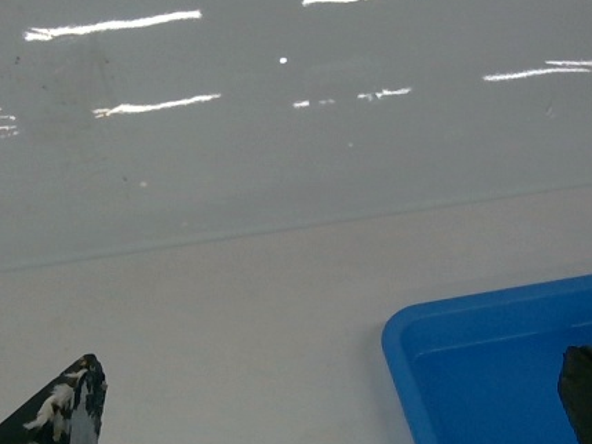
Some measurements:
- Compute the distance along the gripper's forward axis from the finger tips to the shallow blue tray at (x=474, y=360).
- 9.1 inches
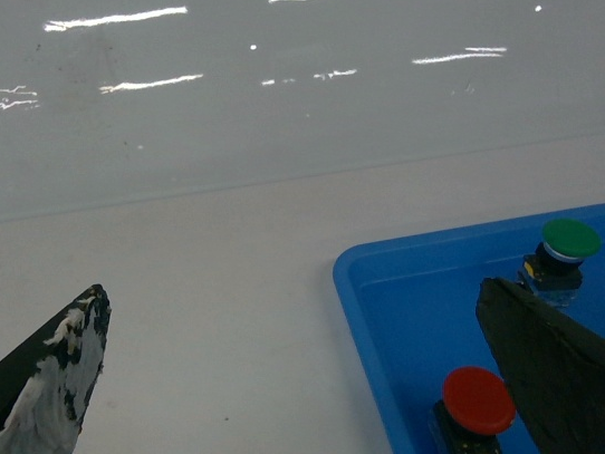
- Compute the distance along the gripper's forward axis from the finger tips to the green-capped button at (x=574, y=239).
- 7.9 inches
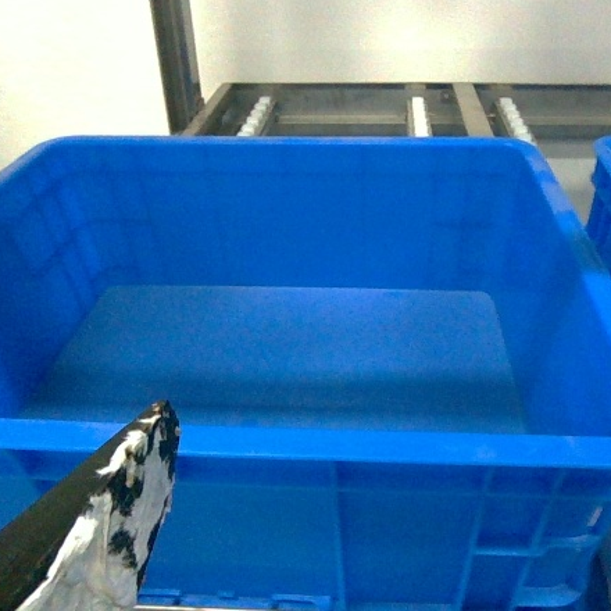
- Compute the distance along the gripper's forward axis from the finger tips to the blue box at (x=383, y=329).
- 13.9 inches
